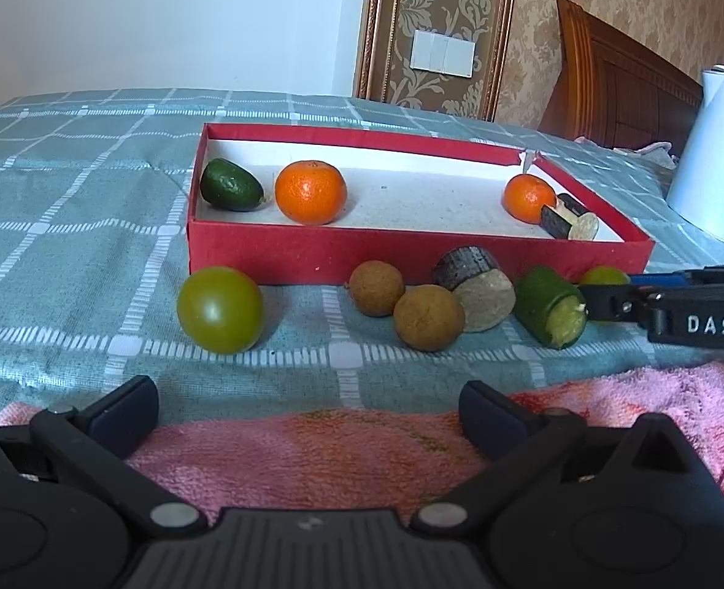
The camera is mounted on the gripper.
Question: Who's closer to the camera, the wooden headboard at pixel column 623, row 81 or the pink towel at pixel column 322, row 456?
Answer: pink towel

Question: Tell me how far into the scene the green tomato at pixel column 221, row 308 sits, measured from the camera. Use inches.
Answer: 6.4

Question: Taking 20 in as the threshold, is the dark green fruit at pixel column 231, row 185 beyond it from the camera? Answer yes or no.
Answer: no

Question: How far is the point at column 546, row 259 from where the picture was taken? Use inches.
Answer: 10.1

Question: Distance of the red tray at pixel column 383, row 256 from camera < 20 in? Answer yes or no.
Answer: yes

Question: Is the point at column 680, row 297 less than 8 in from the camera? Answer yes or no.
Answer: yes

